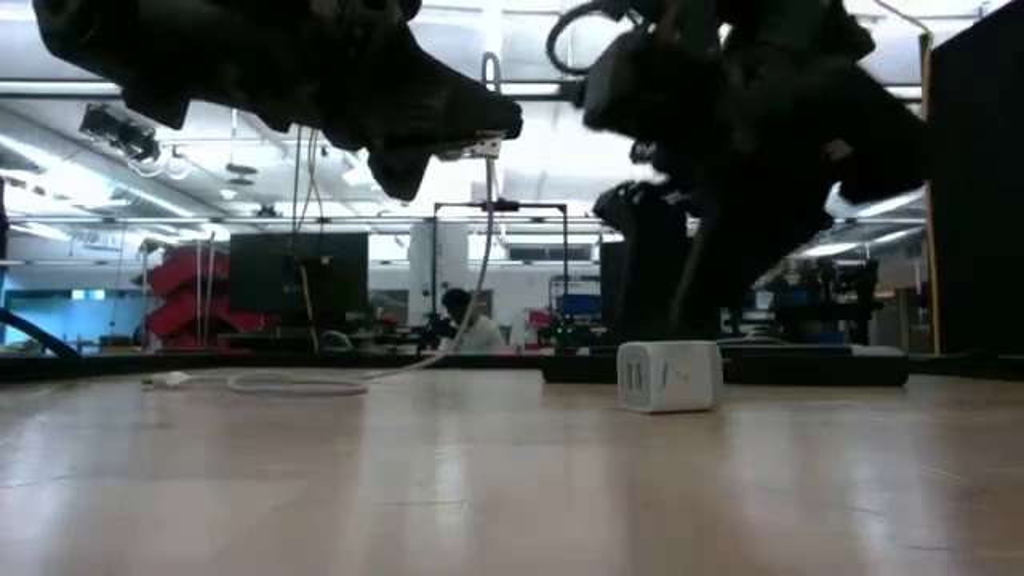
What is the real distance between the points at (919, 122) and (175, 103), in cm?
36.7
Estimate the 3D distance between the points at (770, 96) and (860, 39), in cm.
14.2
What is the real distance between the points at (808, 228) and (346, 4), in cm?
24.4
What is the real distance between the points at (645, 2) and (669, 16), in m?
0.06
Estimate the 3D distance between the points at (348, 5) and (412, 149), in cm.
7.5
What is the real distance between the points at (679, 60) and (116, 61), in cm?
31.0
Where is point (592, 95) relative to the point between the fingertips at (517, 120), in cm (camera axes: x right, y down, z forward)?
3.8, -1.0, -0.8
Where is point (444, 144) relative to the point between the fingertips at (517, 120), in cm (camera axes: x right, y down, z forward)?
-4.0, 1.0, 0.9
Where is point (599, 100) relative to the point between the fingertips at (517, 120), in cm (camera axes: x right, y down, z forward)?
4.0, -0.5, -1.7
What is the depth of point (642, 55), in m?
0.23
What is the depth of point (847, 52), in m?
0.30
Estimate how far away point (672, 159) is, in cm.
28.4
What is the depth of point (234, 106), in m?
0.29
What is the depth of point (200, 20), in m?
0.27
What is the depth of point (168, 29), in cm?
26.9
